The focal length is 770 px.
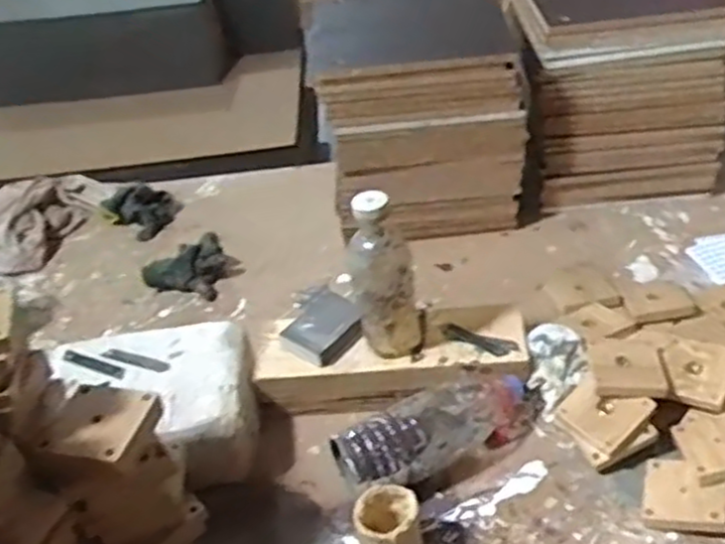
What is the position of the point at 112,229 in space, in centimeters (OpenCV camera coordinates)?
(-42.2, -7.1, 132.3)

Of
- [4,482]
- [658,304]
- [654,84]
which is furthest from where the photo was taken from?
[654,84]

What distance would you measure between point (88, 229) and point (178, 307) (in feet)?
0.933

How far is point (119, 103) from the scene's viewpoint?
8.940ft

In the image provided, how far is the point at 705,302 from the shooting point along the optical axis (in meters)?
1.033

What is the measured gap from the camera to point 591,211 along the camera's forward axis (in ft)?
4.007

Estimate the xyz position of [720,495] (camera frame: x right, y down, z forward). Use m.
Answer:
(0.365, 0.228, 0.767)

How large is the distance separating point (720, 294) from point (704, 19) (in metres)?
0.400

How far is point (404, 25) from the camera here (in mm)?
1520

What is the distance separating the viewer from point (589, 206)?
121.9 cm

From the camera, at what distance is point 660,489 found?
800mm

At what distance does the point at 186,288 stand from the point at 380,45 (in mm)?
621

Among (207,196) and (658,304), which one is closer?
(658,304)

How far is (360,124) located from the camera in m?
1.073

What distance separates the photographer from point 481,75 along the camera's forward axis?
1.033 meters

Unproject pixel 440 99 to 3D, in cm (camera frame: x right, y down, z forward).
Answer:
(10.9, -23.9, 106.2)

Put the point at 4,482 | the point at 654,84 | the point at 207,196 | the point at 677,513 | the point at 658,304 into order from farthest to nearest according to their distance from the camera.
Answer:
1. the point at 207,196
2. the point at 654,84
3. the point at 658,304
4. the point at 677,513
5. the point at 4,482

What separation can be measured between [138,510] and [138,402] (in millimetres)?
120

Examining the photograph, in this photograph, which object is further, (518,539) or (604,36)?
(604,36)

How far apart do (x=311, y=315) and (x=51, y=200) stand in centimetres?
62.8

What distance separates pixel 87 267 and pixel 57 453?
0.673 metres

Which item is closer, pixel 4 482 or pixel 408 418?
pixel 4 482

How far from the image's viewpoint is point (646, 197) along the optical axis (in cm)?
121.0
